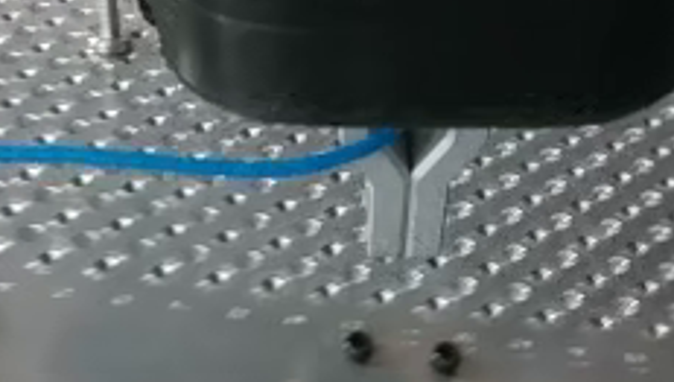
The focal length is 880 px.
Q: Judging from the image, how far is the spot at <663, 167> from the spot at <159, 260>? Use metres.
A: roughly 0.221 metres
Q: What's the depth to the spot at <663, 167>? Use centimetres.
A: roughly 38.9 centimetres
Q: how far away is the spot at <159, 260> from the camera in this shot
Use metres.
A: roughly 0.323 metres
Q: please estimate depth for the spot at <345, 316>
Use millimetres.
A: roughly 313 millimetres
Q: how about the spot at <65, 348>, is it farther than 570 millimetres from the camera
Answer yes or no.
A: no
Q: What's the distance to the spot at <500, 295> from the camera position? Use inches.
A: roughly 12.9 inches
